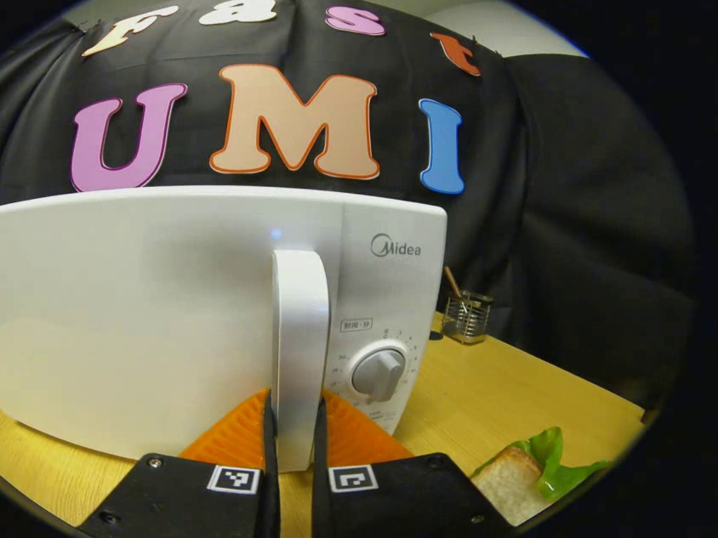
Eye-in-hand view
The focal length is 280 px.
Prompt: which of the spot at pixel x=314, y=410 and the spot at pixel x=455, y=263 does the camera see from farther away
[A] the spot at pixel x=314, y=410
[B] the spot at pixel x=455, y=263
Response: B

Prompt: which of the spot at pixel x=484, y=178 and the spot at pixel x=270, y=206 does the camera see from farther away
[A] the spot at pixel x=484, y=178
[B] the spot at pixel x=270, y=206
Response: A

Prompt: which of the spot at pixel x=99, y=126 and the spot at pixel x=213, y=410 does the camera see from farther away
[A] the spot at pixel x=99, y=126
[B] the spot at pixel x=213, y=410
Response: A

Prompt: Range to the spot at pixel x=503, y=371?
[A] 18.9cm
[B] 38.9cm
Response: B

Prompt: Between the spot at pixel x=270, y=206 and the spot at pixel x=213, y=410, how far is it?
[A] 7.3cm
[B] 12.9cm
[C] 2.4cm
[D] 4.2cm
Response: B

